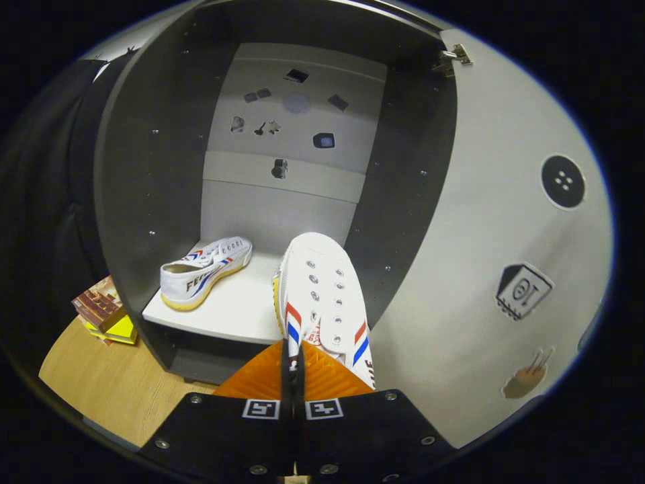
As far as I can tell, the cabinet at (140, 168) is 18 centimetres from the camera.
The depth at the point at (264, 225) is 49 centimetres.
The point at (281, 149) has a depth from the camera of 42 centimetres.
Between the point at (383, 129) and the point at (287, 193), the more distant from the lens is the point at (287, 193).
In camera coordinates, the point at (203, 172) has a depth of 40 centimetres.
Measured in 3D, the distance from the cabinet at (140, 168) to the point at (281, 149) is 30 centimetres.
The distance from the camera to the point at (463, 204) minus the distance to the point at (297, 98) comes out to -21 centimetres.
